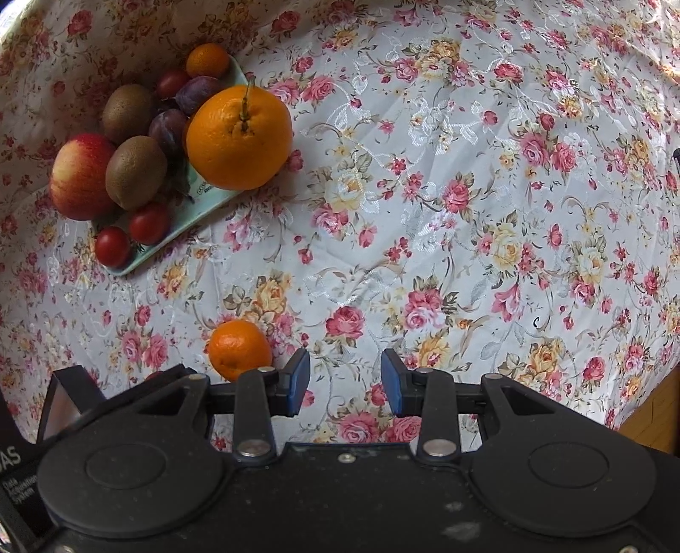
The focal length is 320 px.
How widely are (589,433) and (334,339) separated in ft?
0.546

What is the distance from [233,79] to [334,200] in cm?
13.8

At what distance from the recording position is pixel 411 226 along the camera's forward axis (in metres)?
0.202

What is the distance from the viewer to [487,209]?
19.9 cm

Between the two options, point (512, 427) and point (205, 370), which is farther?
point (205, 370)

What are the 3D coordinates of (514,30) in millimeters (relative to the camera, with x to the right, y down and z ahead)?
(157, -236, 200)

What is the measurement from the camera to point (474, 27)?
0.666 ft

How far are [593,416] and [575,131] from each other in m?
0.235

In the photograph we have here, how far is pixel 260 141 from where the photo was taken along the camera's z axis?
5.90 inches

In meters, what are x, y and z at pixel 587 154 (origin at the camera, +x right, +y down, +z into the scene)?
(0.197, -0.103, 0.192)

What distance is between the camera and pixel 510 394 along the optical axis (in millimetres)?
79

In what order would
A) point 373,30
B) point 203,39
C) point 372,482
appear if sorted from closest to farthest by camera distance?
point 372,482 → point 203,39 → point 373,30

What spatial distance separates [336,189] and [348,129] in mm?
46

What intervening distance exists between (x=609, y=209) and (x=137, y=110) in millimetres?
382

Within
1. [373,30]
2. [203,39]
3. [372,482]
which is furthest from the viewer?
[373,30]

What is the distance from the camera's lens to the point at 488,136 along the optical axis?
20.0cm

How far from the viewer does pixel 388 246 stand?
0.664 ft

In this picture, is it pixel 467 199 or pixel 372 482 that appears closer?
pixel 372 482

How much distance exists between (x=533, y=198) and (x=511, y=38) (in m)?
0.165

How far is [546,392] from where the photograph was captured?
193 mm

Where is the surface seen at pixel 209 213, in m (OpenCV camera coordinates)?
(-0.098, -0.046, 0.205)

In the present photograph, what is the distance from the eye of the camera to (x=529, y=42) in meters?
0.198

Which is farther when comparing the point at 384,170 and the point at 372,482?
the point at 384,170
